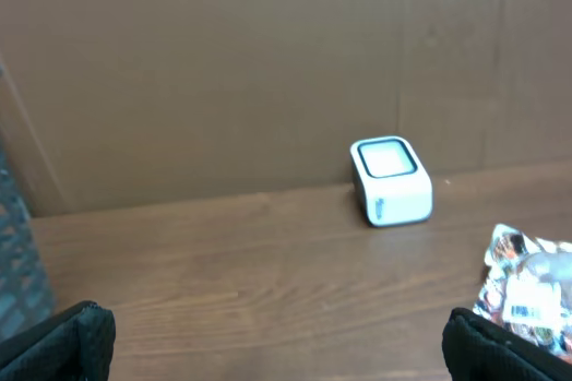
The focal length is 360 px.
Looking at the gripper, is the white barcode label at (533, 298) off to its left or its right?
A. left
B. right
B
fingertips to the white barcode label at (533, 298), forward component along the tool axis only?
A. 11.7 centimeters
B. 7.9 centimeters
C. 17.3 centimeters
C
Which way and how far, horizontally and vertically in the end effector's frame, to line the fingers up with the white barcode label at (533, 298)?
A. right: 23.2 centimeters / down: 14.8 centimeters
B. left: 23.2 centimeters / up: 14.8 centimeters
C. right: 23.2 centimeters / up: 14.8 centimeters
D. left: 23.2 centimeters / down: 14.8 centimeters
A
